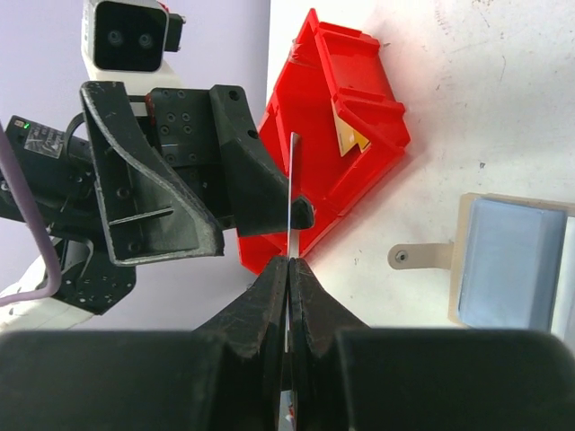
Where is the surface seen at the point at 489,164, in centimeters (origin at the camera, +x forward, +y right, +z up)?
(28.6, 15.0, 3.8)

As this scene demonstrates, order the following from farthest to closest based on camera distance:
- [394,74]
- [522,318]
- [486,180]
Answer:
[394,74]
[486,180]
[522,318]

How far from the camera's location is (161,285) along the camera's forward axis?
31.11 inches

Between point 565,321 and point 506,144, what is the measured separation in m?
0.123

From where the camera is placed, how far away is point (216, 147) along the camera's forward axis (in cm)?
25.5

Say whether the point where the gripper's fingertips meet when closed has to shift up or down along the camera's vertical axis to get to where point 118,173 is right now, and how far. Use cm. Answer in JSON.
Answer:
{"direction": "up", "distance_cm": 4.1}

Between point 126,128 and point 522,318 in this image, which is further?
point 522,318

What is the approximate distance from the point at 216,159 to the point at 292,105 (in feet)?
0.827

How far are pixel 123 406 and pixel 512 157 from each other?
298mm

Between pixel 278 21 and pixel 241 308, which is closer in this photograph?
pixel 241 308

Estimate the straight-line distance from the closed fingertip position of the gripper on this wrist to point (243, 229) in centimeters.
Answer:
10.0

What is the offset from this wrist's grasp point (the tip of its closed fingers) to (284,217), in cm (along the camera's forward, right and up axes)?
(5.9, -0.2, 1.7)

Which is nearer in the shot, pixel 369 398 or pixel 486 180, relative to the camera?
pixel 369 398

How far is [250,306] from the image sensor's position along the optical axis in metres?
0.092

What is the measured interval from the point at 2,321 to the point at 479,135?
43.1 cm

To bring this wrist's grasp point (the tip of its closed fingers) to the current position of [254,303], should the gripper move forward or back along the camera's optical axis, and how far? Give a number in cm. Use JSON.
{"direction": "back", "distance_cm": 5.6}

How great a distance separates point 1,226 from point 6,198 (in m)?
0.506

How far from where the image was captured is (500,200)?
0.276 metres

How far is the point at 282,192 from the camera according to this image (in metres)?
0.207

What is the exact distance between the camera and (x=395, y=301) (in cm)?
38.8

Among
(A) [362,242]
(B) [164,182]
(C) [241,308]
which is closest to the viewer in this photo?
(C) [241,308]

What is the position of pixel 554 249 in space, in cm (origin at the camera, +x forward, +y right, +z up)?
(23.1, 16.2, -2.0)

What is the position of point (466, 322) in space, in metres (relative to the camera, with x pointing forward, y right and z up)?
(0.289, 0.135, -0.081)

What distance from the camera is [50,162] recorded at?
265 mm

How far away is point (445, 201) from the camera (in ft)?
1.072

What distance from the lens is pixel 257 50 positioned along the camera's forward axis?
799mm

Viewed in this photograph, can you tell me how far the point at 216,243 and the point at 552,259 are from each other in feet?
0.669
